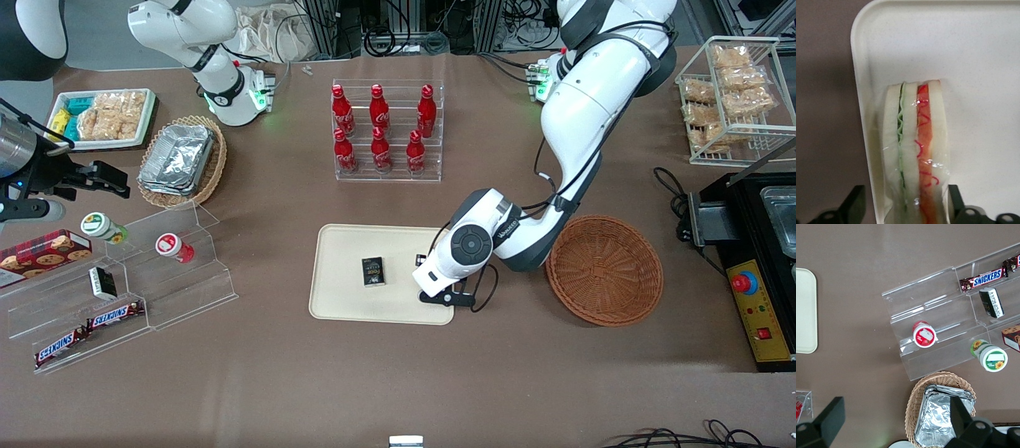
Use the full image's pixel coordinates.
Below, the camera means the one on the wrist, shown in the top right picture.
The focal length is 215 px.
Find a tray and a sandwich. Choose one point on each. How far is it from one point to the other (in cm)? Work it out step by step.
Tray: pixel (1000, 47), depth ≈ 19.7 cm
Sandwich: pixel (914, 158), depth ≈ 14.5 cm
Offset across the image ≈ 11.6 cm
Depth offset = 19.7 - 14.5 = 5.2 cm
Total distance = √(offset across the image² + depth offset²) = √(11.6² + 5.2²) = 12.7 cm
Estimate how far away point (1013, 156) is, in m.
0.23
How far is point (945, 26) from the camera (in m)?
0.19
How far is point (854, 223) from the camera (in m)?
0.12
